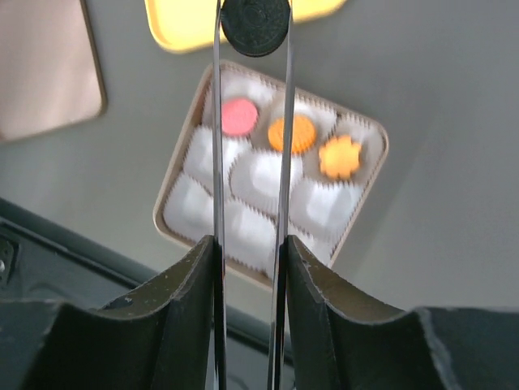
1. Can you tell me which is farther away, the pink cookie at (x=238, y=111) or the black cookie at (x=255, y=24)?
the pink cookie
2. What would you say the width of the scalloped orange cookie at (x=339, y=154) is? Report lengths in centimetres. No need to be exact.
4 cm
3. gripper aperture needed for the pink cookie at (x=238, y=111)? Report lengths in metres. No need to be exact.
0.04 m
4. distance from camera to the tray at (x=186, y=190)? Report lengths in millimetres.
366 mm
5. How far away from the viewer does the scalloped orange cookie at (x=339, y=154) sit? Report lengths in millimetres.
320 mm
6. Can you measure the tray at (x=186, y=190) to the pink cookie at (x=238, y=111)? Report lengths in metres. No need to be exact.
0.11 m
